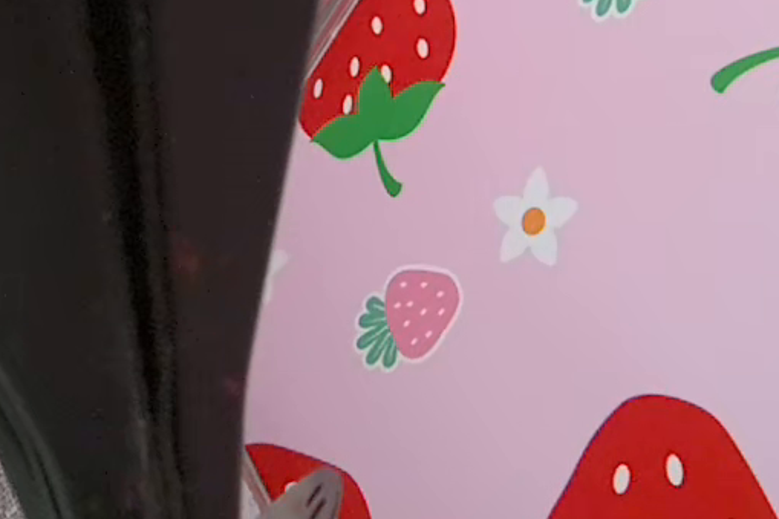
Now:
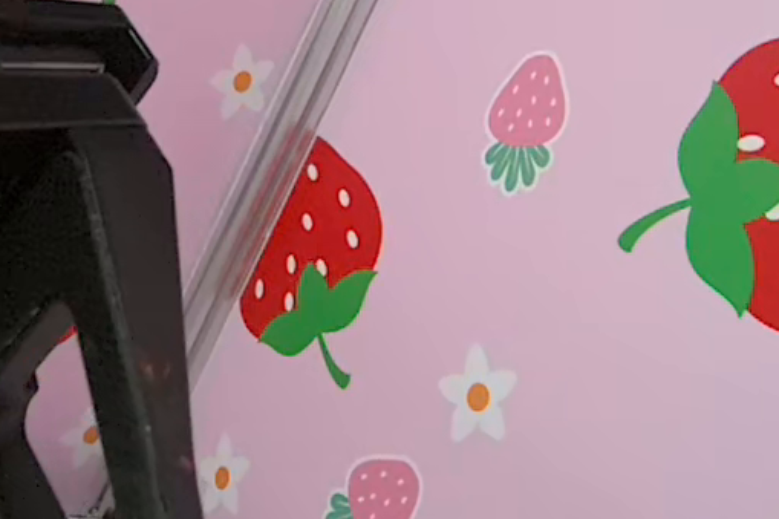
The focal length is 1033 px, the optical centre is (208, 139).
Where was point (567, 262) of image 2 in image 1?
[651, 96]
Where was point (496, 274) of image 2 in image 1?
[572, 100]
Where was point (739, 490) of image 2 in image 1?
out of view
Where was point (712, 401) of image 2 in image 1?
out of view
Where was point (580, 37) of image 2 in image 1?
out of view
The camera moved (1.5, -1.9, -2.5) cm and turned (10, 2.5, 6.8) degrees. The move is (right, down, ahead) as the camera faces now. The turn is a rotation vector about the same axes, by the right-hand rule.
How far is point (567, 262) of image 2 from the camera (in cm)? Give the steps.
In image 1: (651, 96)
Lens distortion: small, but non-square pixels can throw off triangulation
Estimated depth ≈ 69.6 cm
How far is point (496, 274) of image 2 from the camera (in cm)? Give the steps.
In image 1: (572, 100)
Lens distortion: small, but non-square pixels can throw off triangulation
Estimated depth ≈ 73.7 cm
